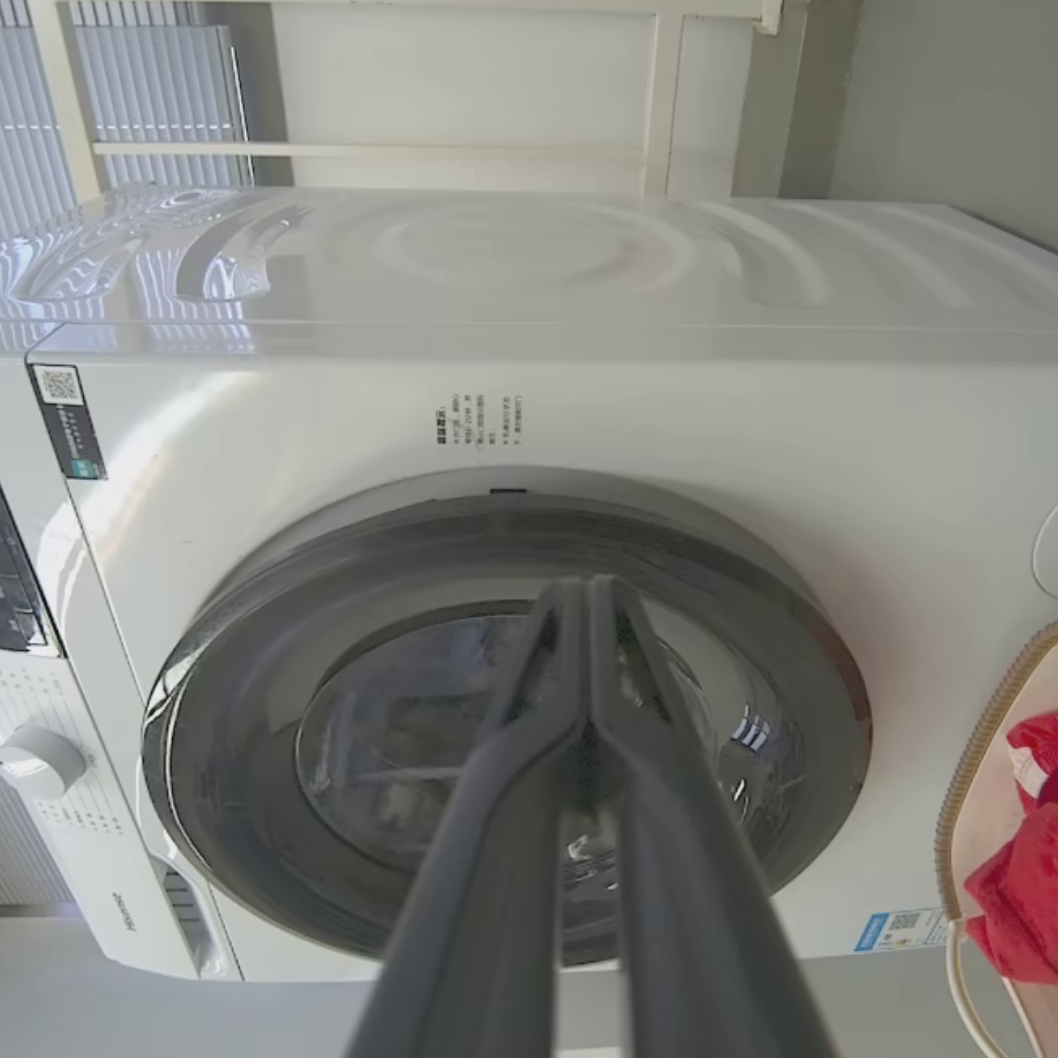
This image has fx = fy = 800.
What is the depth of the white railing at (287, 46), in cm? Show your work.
Physical size ≈ 73.7 cm
Edges: (38, 46), (679, 46)
Apparent size = 679 - 38 = 641 px
Depth = focal length × physical size / apparent size = 800 × 73.7 / 641 = 92.0 cm
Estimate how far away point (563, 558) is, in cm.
39.0
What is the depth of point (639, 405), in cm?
39.4
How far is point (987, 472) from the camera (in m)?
0.429
